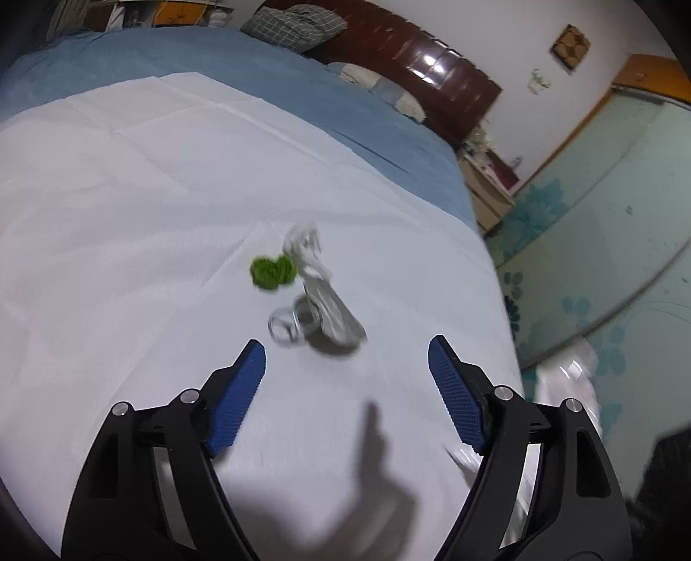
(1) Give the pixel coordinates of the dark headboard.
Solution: column 432, row 65
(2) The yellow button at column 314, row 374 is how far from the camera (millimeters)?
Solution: Not in frame
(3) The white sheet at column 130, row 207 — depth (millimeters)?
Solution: 156 millimetres
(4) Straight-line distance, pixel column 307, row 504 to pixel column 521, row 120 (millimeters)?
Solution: 2364 millimetres
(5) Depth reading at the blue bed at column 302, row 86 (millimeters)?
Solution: 699 millimetres
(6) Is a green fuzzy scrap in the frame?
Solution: Yep
